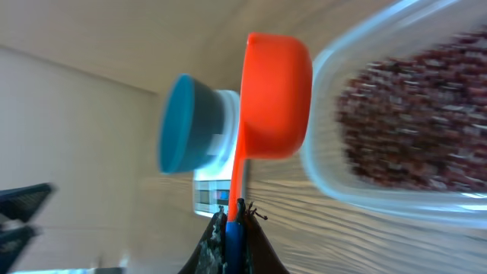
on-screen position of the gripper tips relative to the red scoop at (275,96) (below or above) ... below
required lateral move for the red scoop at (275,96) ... right
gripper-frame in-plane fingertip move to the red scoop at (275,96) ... right: 1.4 cm, up: 4.4 cm
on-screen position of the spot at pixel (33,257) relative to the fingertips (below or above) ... below
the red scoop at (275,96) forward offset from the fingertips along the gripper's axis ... 1 inch
